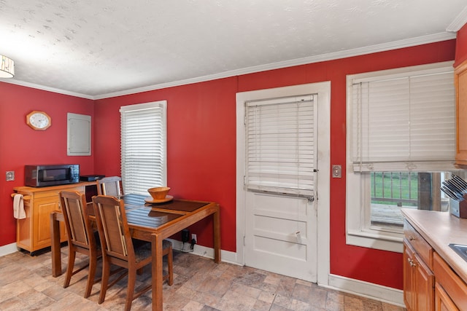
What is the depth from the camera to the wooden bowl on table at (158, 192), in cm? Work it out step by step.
Opposite edges: (147, 190), (169, 190)
Real size across the line of sight ~ 29.4 cm
Size in pixels = 169 - 147 = 22 px
Focal length ~ 220 px
Depth = focal length * real size / size in pixels = 220 * 29.4 / 22 = 294.0 cm
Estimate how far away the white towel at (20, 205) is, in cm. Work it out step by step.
Opposite edges: (18, 193), (20, 219)
Real size across the line of sight ~ 34.9 cm
Size in pixels = sqrt((20 - 18)**2 + (219 - 193)**2) = 26 px
Depth = focal length * real size / size in pixels = 220 * 34.9 / 26 = 295.3 cm
